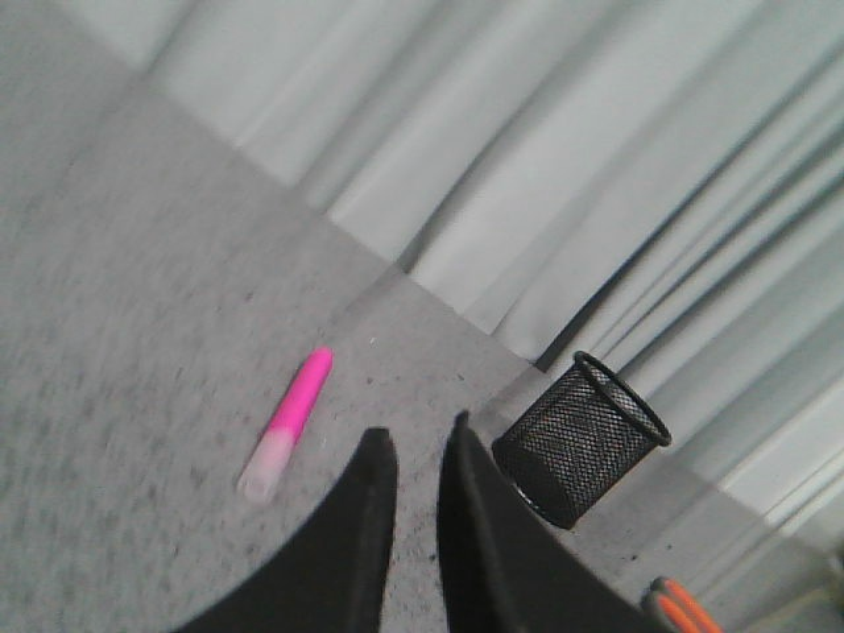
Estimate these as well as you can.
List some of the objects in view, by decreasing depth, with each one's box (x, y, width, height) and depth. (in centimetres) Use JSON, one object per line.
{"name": "white curtain", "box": [55, 0, 789, 531], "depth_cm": 73.6}
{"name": "black mesh pen holder", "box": [492, 352, 179, 177], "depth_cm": 45.4}
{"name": "pink marker", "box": [237, 347, 95, 157], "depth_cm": 29.7}

